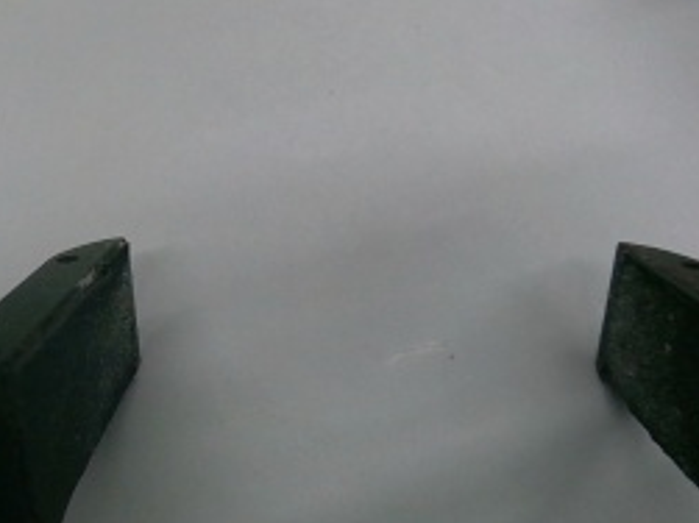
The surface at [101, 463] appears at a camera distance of 95 millimetres.
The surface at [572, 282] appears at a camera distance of 114 millimetres.
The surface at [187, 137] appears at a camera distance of 124 millimetres.
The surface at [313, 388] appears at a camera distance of 102 millimetres.
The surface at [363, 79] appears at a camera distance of 134 millimetres.
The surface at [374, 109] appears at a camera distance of 130 millimetres.
